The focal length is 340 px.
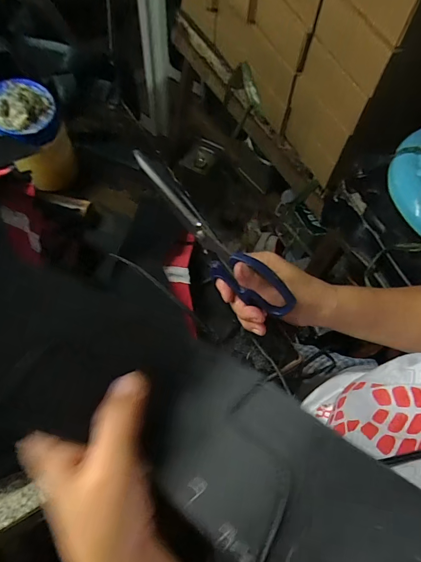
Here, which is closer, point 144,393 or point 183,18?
point 144,393

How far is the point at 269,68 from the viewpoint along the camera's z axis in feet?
3.130

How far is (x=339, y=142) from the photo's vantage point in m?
0.881

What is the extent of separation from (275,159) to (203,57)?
47.4cm

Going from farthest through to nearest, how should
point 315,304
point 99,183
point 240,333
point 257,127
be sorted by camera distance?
point 257,127 > point 99,183 > point 240,333 > point 315,304

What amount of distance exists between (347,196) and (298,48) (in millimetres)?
423

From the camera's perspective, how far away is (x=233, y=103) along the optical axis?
1.179m

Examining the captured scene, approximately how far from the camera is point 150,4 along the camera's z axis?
154.6cm

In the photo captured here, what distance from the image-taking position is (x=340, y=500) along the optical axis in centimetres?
14.7

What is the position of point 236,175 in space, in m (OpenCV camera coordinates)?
(0.095, -0.354, 1.363)

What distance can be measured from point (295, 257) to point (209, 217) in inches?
20.24

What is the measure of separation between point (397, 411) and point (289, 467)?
0.416 ft

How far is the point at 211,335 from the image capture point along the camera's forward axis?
0.380 m

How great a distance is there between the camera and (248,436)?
174mm

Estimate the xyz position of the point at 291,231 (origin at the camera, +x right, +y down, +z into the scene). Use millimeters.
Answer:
(228, -118, 1004)

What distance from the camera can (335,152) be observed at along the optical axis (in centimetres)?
90.1

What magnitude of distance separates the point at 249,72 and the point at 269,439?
1072 mm

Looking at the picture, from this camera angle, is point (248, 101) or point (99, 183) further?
point (248, 101)

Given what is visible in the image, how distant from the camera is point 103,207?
0.496 m

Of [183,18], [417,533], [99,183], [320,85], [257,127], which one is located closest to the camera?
[417,533]

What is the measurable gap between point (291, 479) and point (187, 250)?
28.6 cm

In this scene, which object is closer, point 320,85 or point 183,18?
point 320,85

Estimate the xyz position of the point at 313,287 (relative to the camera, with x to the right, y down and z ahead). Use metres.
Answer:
(0.102, 0.012, 0.337)
